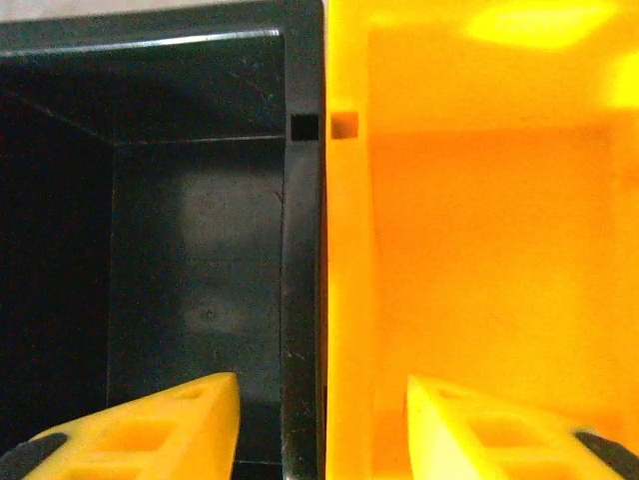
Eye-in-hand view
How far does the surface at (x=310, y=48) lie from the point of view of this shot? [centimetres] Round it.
10 cm
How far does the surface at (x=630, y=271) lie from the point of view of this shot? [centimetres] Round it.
15 cm
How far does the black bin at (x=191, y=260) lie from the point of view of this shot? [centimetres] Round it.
18 cm
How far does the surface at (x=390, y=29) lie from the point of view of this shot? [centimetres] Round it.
9 cm
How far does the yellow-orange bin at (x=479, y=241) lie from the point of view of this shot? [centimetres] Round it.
16 cm
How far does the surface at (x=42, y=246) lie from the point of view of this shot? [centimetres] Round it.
15 cm
